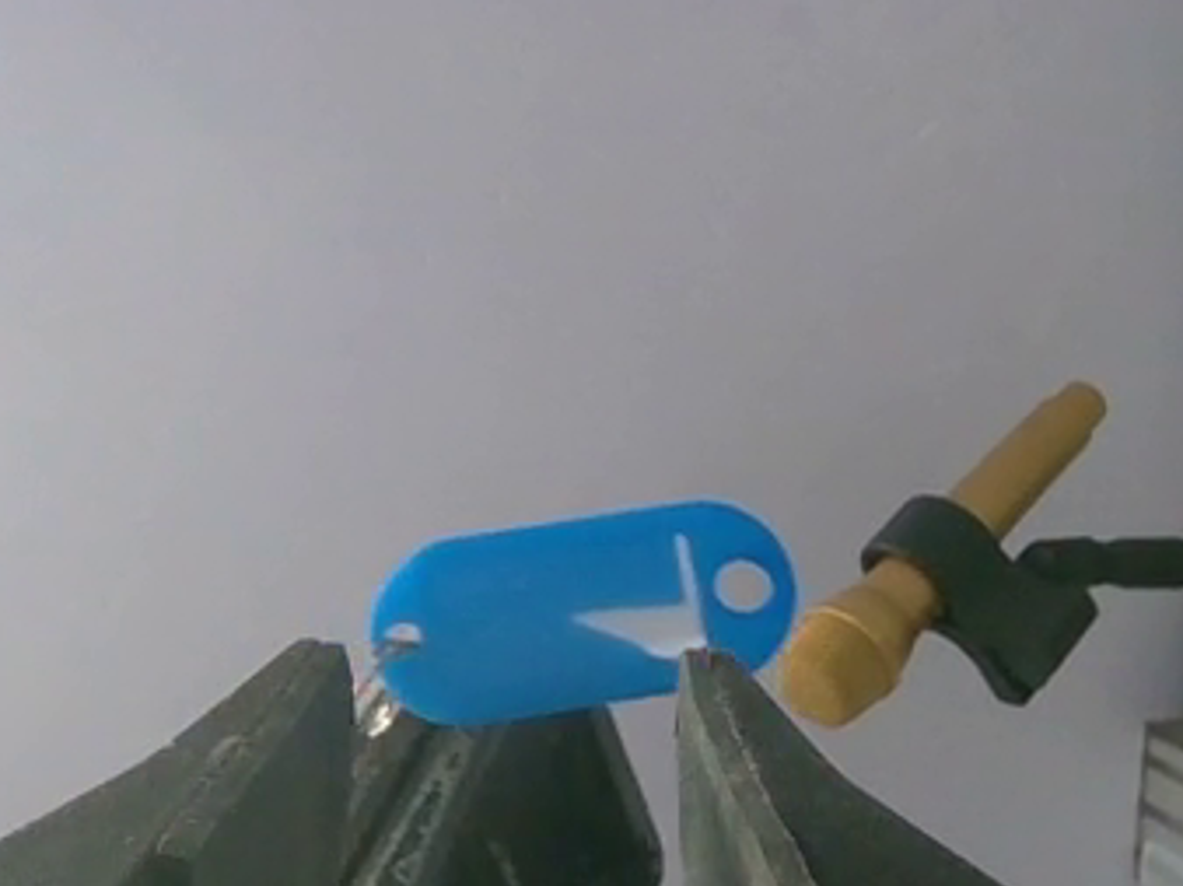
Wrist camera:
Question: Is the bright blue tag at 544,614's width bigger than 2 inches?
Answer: No.

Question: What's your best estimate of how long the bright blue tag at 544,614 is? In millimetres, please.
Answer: Probably 47 millimetres.

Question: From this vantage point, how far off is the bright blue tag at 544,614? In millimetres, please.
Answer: 168 millimetres.

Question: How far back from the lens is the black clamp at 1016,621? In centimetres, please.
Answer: Maybe 66 centimetres.

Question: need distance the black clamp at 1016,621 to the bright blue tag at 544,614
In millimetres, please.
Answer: roughly 534 millimetres

